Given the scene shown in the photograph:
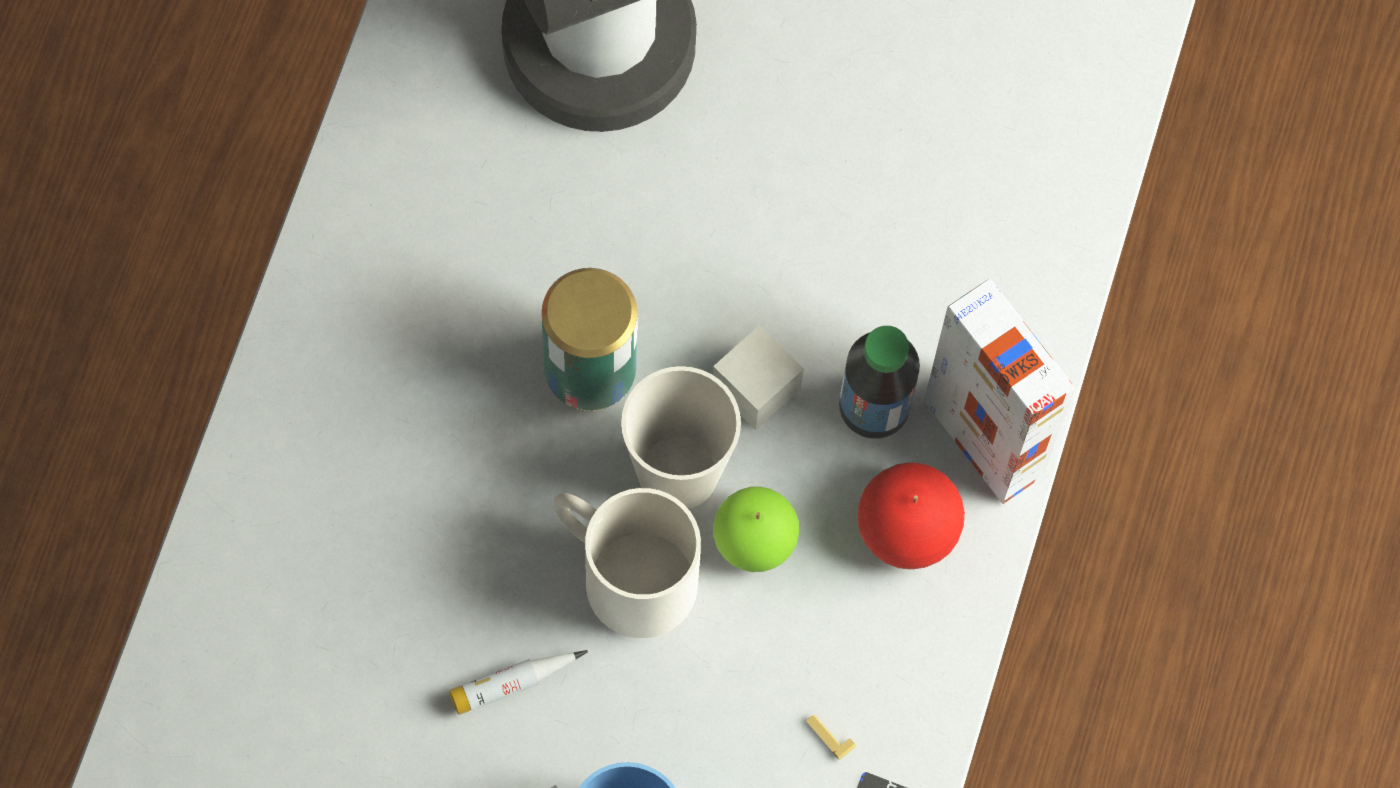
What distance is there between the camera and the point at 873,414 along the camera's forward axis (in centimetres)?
259.2

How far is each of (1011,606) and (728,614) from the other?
20.0cm

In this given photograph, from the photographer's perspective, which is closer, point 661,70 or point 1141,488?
point 661,70

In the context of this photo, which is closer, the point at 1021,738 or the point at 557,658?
the point at 557,658

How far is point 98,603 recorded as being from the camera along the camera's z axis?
140.14 inches

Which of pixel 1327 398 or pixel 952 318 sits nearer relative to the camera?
pixel 952 318

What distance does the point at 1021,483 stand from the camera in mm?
2606

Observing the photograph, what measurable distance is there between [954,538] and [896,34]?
1.339 ft

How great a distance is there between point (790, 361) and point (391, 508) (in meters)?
0.301

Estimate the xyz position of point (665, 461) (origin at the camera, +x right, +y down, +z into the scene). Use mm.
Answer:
(-25, 48, 2629)

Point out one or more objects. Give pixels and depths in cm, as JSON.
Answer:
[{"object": "marker", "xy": [508, 681], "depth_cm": 255.9}, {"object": "box", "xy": [997, 391], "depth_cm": 247.9}]

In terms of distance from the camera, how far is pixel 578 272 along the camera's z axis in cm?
254.7

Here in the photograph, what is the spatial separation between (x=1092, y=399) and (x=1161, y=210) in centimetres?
21.5

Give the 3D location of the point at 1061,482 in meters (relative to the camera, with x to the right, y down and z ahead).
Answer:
(0.354, 0.087, 3.622)

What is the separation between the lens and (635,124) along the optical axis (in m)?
2.710

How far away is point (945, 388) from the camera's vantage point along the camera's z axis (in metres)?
2.584

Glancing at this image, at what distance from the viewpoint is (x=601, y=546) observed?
2592 millimetres

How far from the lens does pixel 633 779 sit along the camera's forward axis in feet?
8.245
